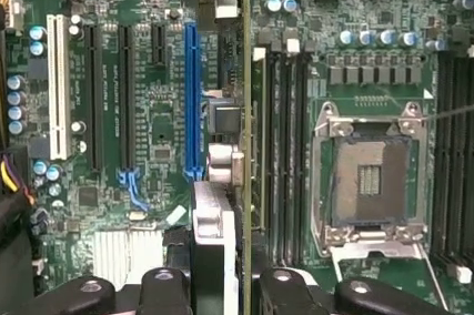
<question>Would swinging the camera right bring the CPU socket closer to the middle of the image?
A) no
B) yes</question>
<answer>B) yes</answer>
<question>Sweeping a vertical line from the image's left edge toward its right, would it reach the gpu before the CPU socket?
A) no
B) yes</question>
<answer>B) yes</answer>
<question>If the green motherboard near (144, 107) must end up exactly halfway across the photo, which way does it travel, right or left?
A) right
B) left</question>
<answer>A) right</answer>
